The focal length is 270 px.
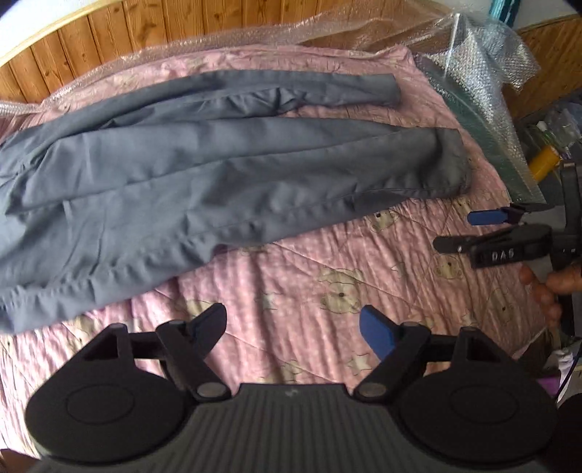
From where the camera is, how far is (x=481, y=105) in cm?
50.4

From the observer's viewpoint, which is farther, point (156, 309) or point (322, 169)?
point (322, 169)

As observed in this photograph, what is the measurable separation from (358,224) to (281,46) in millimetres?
506

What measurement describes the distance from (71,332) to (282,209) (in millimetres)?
289

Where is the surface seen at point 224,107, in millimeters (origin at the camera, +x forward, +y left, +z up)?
(379, 107, 220)

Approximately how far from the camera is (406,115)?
1.541 ft

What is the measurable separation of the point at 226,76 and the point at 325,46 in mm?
297

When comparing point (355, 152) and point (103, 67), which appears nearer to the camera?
point (355, 152)

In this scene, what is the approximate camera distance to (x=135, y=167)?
33.0cm

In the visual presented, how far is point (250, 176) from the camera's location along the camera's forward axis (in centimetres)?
31.2

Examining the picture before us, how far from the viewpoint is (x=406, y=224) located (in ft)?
1.10

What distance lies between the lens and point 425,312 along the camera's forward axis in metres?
0.28

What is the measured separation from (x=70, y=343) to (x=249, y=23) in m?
0.69

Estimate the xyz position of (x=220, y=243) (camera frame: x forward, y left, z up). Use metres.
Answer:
(0.265, 0.071, 0.003)

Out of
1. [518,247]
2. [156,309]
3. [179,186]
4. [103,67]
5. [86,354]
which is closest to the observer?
[86,354]

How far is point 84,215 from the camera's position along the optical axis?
297 millimetres

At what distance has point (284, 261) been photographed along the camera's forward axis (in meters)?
0.29

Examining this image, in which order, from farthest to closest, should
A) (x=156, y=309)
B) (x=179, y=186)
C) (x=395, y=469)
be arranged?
(x=179, y=186), (x=156, y=309), (x=395, y=469)

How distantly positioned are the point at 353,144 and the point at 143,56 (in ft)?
1.83

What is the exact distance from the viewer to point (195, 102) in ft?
1.25

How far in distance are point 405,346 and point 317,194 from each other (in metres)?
0.23

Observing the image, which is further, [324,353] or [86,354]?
[324,353]

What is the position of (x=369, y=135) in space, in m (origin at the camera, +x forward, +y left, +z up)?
(0.349, -0.108, 0.155)
